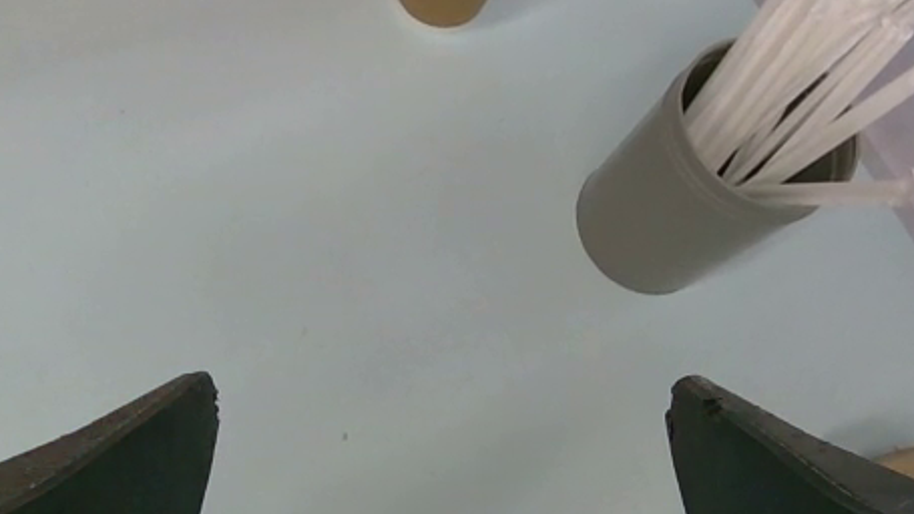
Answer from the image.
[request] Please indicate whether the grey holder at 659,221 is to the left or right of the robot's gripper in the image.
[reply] right
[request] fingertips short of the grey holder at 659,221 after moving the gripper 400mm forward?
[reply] Nope
